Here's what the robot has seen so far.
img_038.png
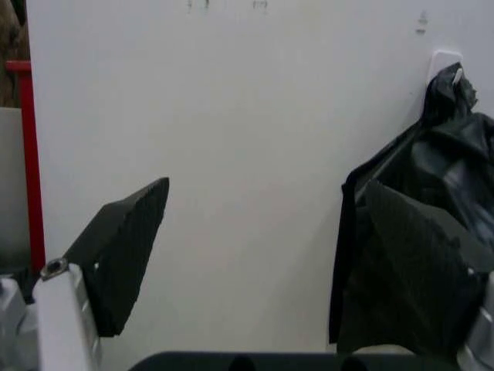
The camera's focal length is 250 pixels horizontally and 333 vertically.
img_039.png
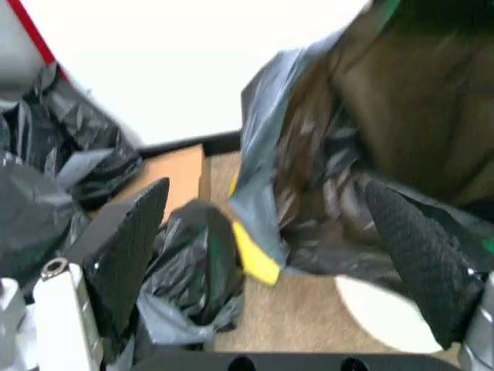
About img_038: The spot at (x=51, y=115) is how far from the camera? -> approximately 48.0cm
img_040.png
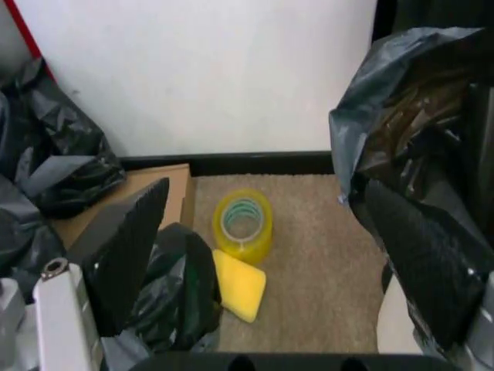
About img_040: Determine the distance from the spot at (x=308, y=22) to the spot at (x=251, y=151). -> approximately 23.2cm
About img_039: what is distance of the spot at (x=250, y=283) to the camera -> approximately 47.0cm
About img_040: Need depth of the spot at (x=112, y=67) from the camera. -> approximately 47.9cm
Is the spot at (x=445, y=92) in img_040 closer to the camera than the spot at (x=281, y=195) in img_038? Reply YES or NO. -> YES
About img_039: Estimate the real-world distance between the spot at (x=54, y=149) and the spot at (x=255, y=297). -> approximately 48.6cm
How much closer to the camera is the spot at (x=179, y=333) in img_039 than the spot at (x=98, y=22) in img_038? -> 12.4cm
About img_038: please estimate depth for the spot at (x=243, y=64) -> approximately 45.2cm
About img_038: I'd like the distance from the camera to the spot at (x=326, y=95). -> approximately 45.4cm
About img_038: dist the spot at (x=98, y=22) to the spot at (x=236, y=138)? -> approximately 29.4cm
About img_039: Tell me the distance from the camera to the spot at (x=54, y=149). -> approximately 53.5cm
